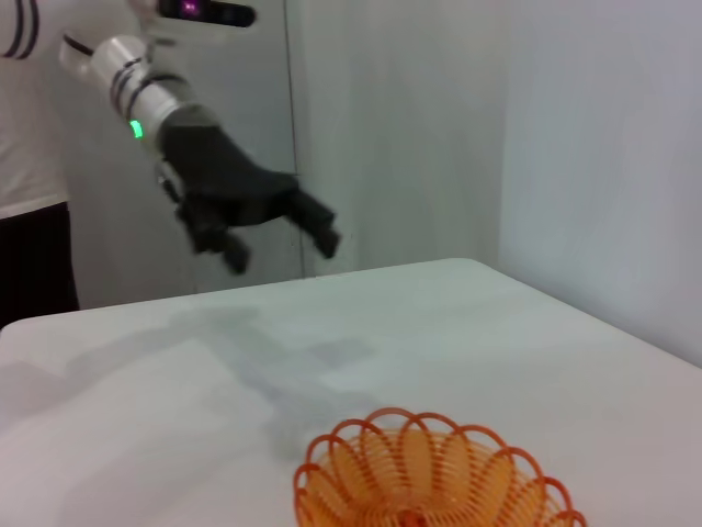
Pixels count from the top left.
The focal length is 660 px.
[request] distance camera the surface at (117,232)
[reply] 200.1 cm
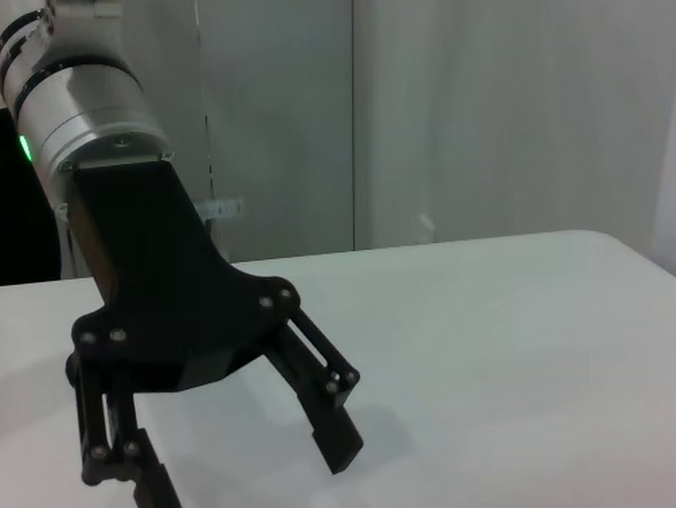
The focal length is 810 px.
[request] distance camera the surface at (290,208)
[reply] 202.9 cm
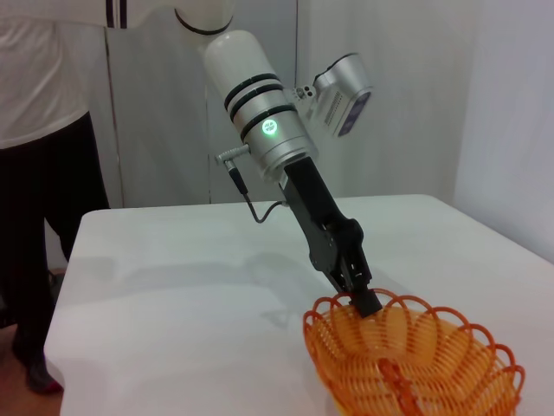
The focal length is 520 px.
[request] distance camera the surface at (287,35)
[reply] 201.8 cm
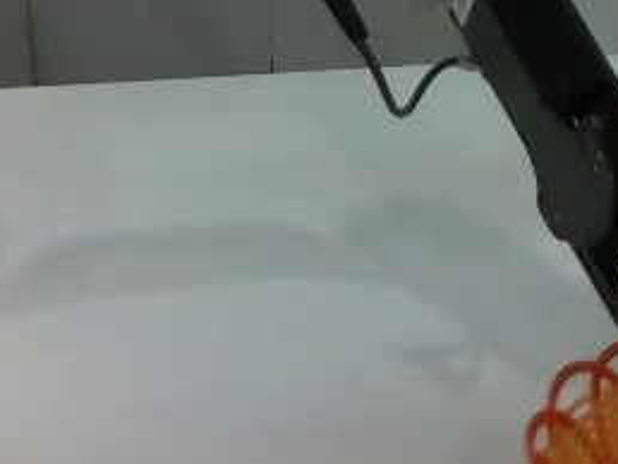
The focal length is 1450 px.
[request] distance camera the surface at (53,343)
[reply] 56.9 cm
